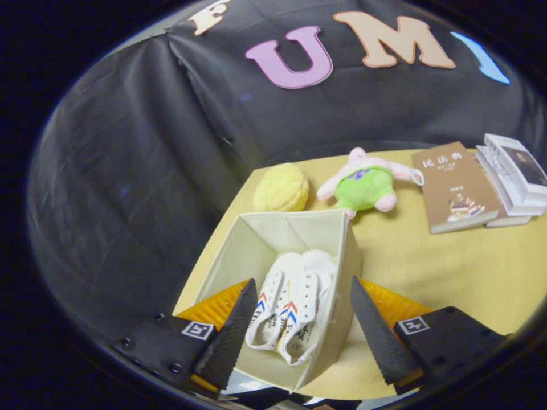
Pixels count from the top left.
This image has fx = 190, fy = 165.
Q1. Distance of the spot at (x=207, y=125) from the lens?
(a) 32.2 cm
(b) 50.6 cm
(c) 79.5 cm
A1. (c)

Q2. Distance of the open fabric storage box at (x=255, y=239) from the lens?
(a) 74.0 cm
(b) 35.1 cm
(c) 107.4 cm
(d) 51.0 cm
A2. (b)

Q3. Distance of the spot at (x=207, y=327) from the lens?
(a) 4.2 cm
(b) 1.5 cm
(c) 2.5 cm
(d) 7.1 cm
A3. (d)

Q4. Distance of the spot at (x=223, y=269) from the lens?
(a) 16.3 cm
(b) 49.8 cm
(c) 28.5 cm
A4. (c)

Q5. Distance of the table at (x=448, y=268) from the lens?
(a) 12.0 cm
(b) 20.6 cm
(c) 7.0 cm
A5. (b)

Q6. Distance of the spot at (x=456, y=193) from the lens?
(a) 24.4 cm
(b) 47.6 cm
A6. (a)

